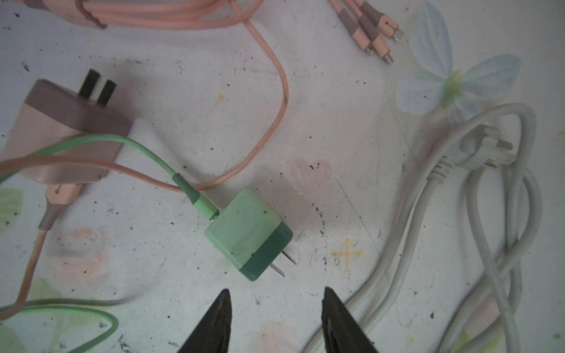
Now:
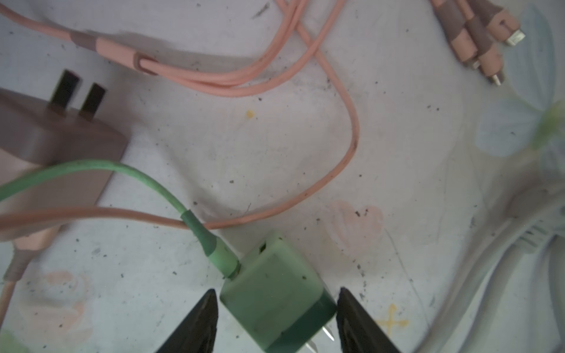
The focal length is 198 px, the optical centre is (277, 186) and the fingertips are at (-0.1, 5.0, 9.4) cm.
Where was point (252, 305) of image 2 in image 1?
[229, 235]
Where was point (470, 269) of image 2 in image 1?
[403, 202]
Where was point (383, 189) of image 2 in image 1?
[329, 146]
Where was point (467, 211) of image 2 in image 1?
[398, 159]
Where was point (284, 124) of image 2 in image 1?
[248, 102]
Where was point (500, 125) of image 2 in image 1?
[414, 91]
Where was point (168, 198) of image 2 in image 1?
[162, 165]
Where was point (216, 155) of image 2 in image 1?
[198, 129]
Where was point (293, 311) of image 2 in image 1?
[260, 236]
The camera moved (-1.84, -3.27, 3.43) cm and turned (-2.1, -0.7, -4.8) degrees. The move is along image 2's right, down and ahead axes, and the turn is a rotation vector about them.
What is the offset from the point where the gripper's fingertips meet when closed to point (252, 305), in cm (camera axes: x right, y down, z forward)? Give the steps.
Match in image 1: (229, 235)
Lens distortion: small
Corrected for the turn = (229, 235) rotated by (2.1, 0.7, 4.8) degrees = (228, 223)
Parallax in y = 223 - 305 = -82 px
Pixels from centre = 223 - 186 = 37 px
Depth = (focal length · move down - pixels from centre · move ahead) / parallax = (198 · (-3.27) - 37 · 3.43) / (-82) = (-647.46 - 126.91) / (-82) = -774.37 / (-82) = 9.4 cm
Right of the camera ≈ -1.2 cm
Down from the camera ≈ 5.3 cm
Offset = (right, down, depth) - fingertips = (-1.2, 5.3, 9.4) - (-0.1, 5.0, 9.4) = (-1.1, 0.3, 0.0) cm
Would the fingertips close on that exact spot? yes
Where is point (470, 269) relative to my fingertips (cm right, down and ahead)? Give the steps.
Match in image 1: (403, 202)
Lens distortion: small
Corrected for the turn = (403, 202) rotated by (2.1, 0.7, 4.8) degrees = (405, 205)
Parallax in x = 405 - 470 = -65 px
Pixels from centre = 405 - 277 = 128 px
Depth = (focal length · move right - pixels from centre · move ahead) / parallax = (198 · (-1.84) - 128 · 3.43) / (-65) = (-364.32 - 439.04) / (-65) = -803.36 / (-65) = 12.4 cm
Right of the camera ≈ 12.2 cm
Down from the camera ≈ 4.8 cm
Offset = (right, down, depth) - fingertips = (12.2, 4.8, 12.4) - (-0.1, 5.0, 9.4) = (12.3, -0.2, 3.0) cm
Would the fingertips close on that exact spot? no
